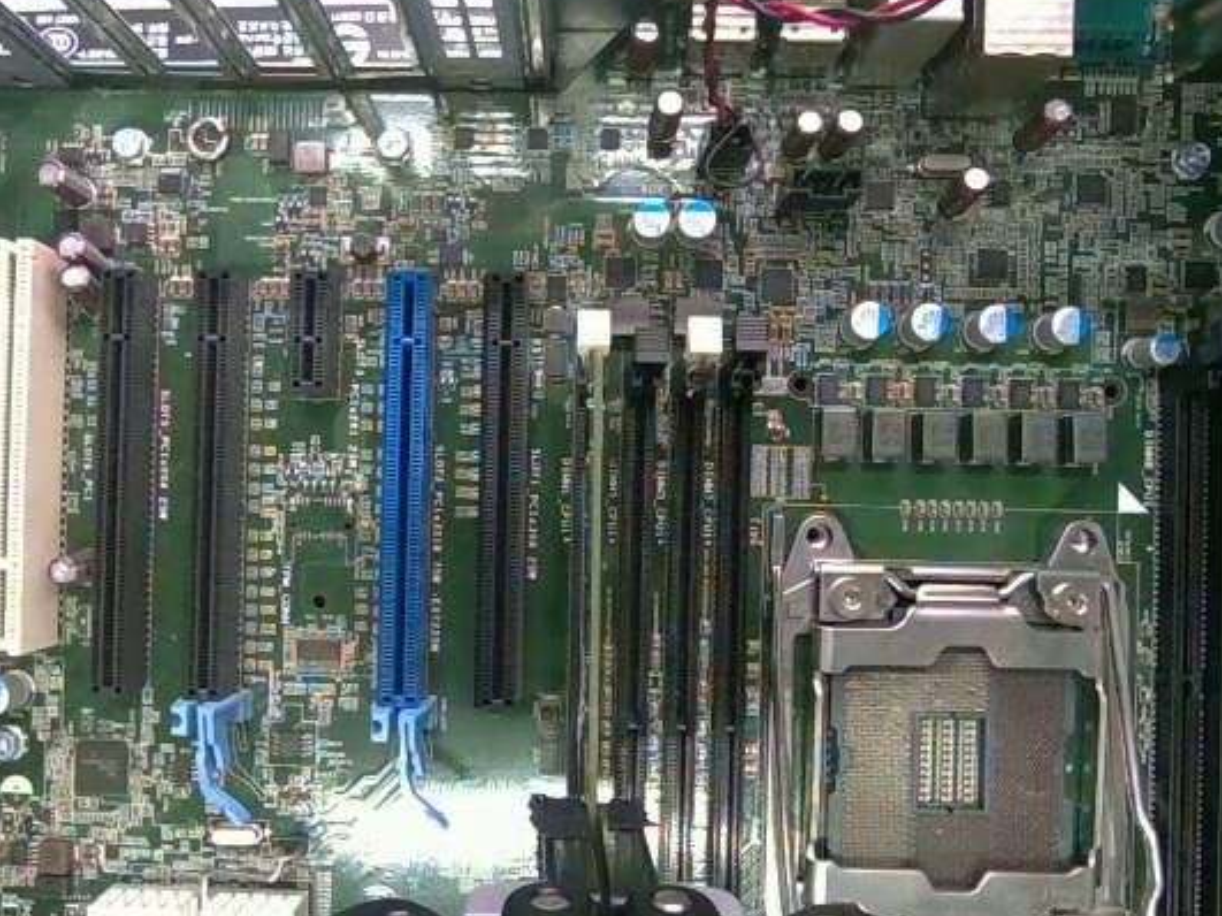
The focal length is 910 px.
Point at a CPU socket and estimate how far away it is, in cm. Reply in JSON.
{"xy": [958, 785], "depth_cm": 18.9}
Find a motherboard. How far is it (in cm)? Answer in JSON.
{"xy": [468, 463], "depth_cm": 19.5}
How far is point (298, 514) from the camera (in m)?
0.196
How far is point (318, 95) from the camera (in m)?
0.198
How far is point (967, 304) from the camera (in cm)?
19.3
